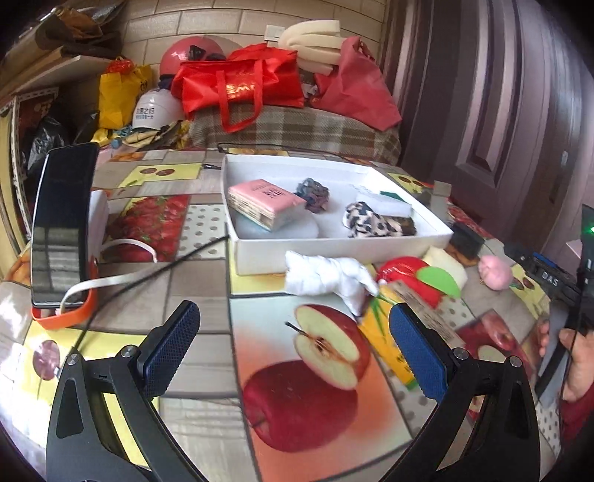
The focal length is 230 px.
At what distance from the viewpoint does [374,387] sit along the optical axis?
0.442ft

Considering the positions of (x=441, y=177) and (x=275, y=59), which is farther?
(x=441, y=177)

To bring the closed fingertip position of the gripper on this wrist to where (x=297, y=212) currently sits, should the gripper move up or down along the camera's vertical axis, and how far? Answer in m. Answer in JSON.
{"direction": "up", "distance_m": 0.067}

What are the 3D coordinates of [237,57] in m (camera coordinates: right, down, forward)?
(-0.176, -0.584, 0.527)

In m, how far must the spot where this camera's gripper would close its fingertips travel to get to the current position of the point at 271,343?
0.050

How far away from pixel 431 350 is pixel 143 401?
0.096 meters

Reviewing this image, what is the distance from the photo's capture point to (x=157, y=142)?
58.6 cm

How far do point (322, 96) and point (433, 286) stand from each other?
772 mm

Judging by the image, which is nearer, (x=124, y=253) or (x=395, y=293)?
(x=395, y=293)

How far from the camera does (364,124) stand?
658mm

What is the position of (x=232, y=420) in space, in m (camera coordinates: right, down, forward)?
(-0.037, 0.108, 0.104)

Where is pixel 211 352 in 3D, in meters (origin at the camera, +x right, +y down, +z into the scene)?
(-0.058, 0.077, 0.140)

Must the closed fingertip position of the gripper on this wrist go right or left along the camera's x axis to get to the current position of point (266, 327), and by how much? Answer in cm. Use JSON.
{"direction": "left", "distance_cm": 2.1}

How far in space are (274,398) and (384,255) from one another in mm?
188

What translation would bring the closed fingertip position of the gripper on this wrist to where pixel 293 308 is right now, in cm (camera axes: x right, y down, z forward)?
(0.0, 2.0, 5.7)

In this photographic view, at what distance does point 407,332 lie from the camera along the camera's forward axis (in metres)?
0.087

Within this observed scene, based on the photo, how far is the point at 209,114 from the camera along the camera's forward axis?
0.577 m

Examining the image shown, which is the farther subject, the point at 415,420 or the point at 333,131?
the point at 333,131

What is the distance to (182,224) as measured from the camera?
0.845ft

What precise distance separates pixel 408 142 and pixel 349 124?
0.865 ft

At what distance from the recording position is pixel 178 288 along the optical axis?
17.9 centimetres

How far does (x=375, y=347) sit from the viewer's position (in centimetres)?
16.2

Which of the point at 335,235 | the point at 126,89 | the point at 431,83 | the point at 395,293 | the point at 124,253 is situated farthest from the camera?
the point at 431,83

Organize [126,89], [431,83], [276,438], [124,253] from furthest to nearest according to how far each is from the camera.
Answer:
[431,83], [126,89], [124,253], [276,438]

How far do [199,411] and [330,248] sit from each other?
17.2cm

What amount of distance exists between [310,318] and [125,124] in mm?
876

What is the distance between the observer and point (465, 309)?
0.209m
